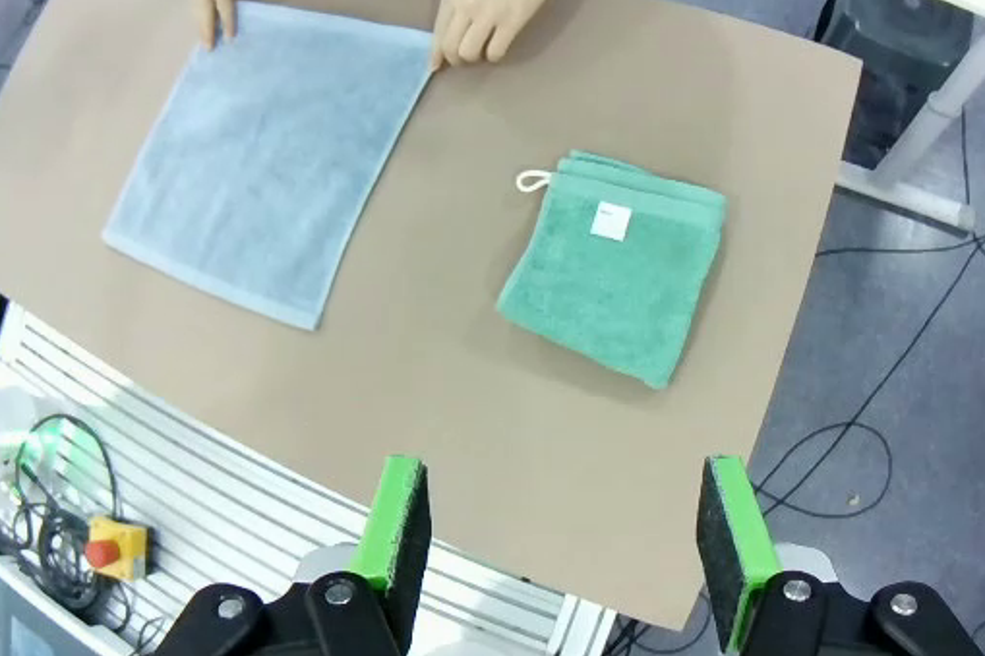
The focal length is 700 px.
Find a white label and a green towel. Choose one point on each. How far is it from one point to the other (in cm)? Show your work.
White label: pixel (612, 215), depth ≈ 64.6 cm
Green towel: pixel (612, 293), depth ≈ 62.5 cm
Offset in the image plane ≈ 7.1 cm
Depth offset = 64.6 − 62.5 = 2.1 cm
Distance = √(offset in the image plane² + depth offset²) = √(7.1² + 2.1²) = 7.4 cm
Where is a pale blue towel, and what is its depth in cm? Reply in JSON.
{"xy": [264, 155], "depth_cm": 73.1}
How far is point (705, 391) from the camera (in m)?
0.629
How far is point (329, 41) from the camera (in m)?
0.751
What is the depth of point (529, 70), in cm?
71.4
